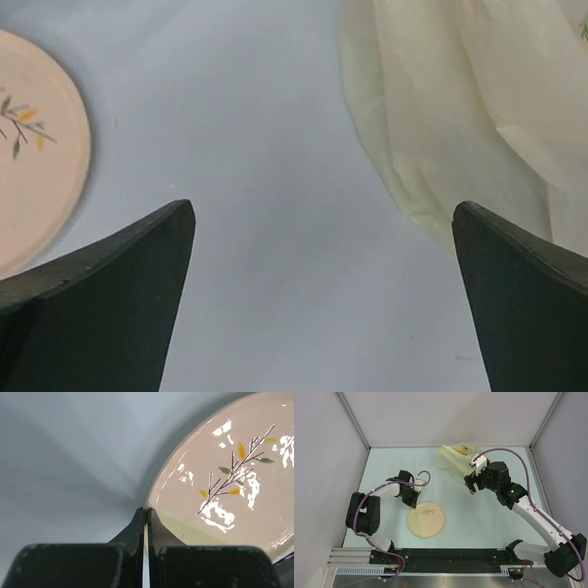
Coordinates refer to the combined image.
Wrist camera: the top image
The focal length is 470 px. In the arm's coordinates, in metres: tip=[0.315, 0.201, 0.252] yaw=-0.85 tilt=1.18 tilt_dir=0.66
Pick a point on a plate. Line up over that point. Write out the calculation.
Plate: pixel (4, 166)
Spot straight below the gripper: (282, 261)
Error right in the picture ≈ -0.215 m
Error up in the picture ≈ 0.068 m
Picture right, in the arm's axes = (cos(yaw), sin(yaw)) = (cos(-0.85), sin(-0.85)) = (0.660, -0.751)
Picture up, in the arm's axes = (-sin(yaw), cos(yaw)) = (0.751, 0.660)
Move = error right · picture right + error up · picture up = -0.215 · (0.660, -0.751) + 0.068 · (0.751, 0.660) = (-0.091, 0.206) m
Goal = tip + move = (0.315, 0.201) + (-0.091, 0.206) = (0.224, 0.407) m
Length of the move = √((-0.091)² + 0.206²) = 0.225 m
Lined up to begin with (within 0.02 m)? 0.225 ≥ 0.02, so no
